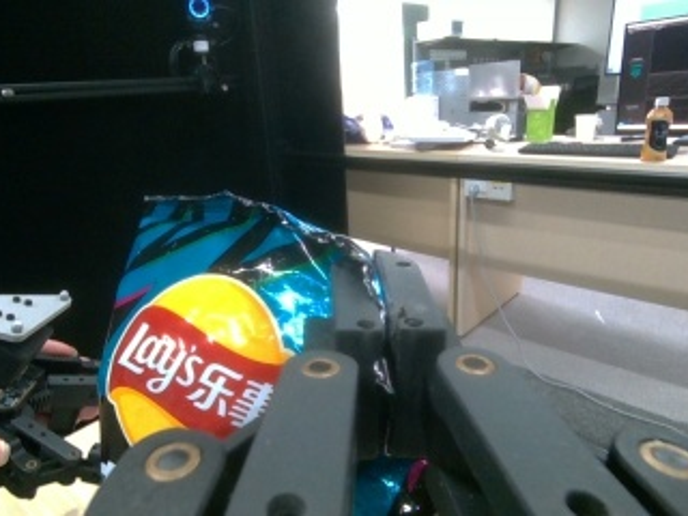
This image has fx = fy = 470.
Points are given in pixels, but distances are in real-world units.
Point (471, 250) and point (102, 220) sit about 1.23 m from each other.
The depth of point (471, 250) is 1.73 m.
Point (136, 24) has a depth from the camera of 1.24 m.
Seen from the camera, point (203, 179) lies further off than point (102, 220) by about 0.19 m.
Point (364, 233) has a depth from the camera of 2.03 m.
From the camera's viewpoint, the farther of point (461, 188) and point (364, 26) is point (364, 26).
